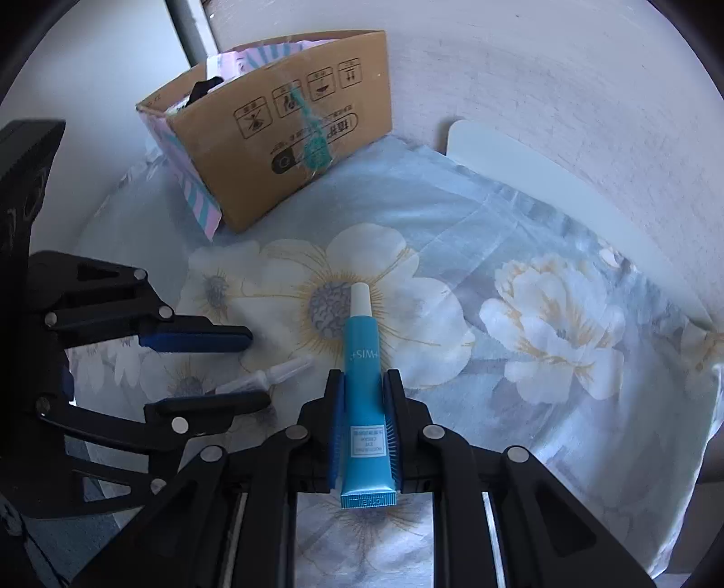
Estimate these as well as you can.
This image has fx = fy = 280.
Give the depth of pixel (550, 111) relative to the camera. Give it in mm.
Approximately 104 mm.
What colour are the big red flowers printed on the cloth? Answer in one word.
White
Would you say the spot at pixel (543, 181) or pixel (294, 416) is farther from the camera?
The spot at pixel (543, 181).
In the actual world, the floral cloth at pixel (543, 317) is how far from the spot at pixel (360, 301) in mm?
Approximately 93 mm.
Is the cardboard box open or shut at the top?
The cardboard box is open at the top.
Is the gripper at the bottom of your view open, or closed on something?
Closed on a tube
